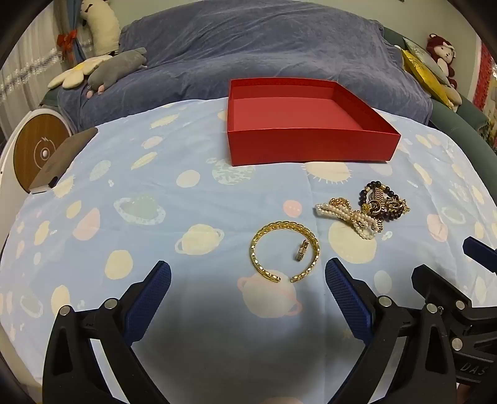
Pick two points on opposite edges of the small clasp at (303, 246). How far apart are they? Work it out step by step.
Real size ≈ 2.0 cm
Edges: (297, 261), (307, 239)
Size in pixels = √((307 − 297)² + (261 − 239)²) = 24 px
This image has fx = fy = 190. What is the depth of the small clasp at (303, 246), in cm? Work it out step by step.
Distance = focal length × real size / size in pixels = 190 × 2.0 / 24 = 15.8 cm
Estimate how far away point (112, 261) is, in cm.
15.3
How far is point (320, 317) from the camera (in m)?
0.124
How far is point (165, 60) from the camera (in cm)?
87.1
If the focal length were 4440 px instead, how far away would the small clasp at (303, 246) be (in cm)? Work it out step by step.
Distance = focal length × real size / size in pixels = 4440 × 2.0 / 24 = 370.0 cm
